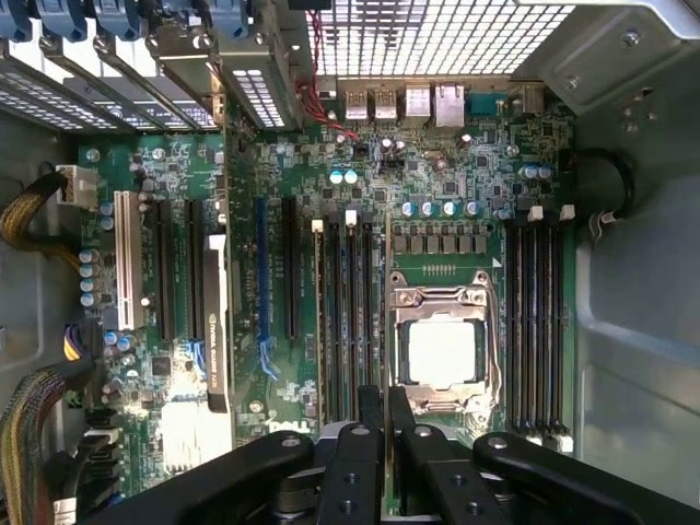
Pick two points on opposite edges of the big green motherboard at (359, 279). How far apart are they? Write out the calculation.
Physical span ≈ 31.8 cm
Edge pixels: (88, 313), (572, 254)
Span in pixels = sqrt((572 - 88)^2 + (313 - 254)^2) = 488 px
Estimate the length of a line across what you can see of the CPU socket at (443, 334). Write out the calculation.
Physical span ≈ 8.2 cm
Edge pixels: (442, 287), (447, 412)
Span in pixels = sqrt((447 - 442)^2 + (412 - 287)^2) = 125 px
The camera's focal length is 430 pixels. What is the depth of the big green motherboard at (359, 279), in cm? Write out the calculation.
Depth = focal length * physical span / span in pixels = 430 * 31.8 / 488 = 28.0 cm
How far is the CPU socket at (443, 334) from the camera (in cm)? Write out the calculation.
Depth = focal length * physical span / span in pixels = 430 * 8.2 / 125 = 28.2 cm
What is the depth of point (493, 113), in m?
0.275
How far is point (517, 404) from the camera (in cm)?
28.4
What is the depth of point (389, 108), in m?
0.261
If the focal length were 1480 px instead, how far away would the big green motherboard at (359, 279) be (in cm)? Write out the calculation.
Depth = focal length * physical span / span in pixels = 1480 * 31.8 / 488 = 96.4 cm
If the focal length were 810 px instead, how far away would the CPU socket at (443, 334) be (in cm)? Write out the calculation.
Depth = focal length * physical span / span in pixels = 810 * 8.2 / 125 = 53.1 cm
